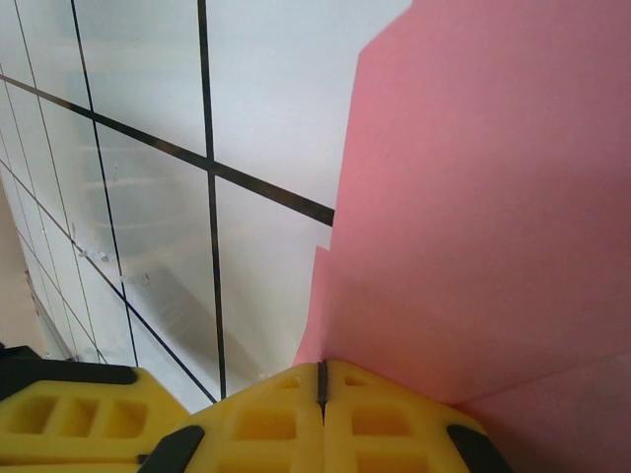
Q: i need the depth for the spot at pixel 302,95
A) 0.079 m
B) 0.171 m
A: A
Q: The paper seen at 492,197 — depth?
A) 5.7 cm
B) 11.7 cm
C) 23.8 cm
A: A
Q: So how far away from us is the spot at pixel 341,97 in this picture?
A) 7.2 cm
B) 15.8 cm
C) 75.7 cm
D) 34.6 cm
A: A
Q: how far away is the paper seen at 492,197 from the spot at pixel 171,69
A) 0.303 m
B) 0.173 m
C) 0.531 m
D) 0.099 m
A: D
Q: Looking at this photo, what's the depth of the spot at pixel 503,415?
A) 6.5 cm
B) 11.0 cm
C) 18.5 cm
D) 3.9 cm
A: A
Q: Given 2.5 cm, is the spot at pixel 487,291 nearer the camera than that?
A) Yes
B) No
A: B
